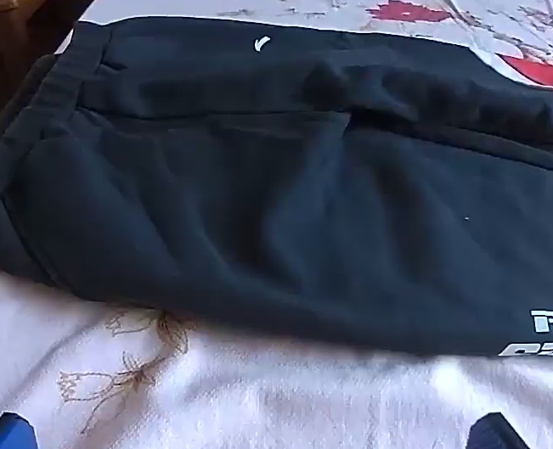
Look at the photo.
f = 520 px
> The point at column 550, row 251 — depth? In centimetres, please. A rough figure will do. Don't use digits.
Thirty centimetres
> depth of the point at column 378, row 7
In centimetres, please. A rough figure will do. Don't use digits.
Sixty-two centimetres
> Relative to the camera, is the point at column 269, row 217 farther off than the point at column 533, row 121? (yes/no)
No
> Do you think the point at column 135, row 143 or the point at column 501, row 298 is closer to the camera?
The point at column 501, row 298
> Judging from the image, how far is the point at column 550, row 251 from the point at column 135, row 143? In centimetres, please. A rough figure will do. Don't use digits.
Twenty-eight centimetres
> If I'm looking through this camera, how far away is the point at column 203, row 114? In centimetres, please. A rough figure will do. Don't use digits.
Thirty-seven centimetres
